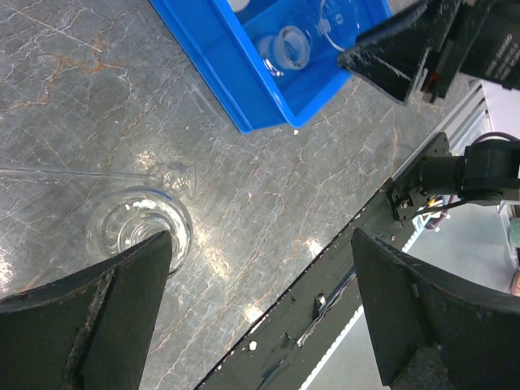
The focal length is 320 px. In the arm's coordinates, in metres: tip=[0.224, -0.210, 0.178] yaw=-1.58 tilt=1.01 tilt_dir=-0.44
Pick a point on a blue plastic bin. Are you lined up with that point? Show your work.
Blue plastic bin: pixel (212, 32)
Spot straight below the gripper: (158, 216)
Gap right in the picture ≈ 0.025 m
Gap up in the picture ≈ 0.148 m
Picture right, in the arm's axes = (cos(yaw), sin(yaw)) = (cos(-1.58), sin(-1.58)) = (-0.009, -1.000)
Picture up, in the arm's axes = (-sin(yaw), cos(yaw)) = (1.000, -0.009)
Move = gap right × picture right + gap up × picture up = 0.025 × (-0.009, -1.000) + 0.148 × (1.000, -0.009) = (0.148, -0.026) m
Target = tip + move = (0.224, -0.210) + (0.148, -0.026) = (0.372, -0.236) m
Length of the move = √(0.148² + (-0.026)²) = 0.150 m
Lined up (within 0.02 m)? 0.150 ≥ 0.02, so no
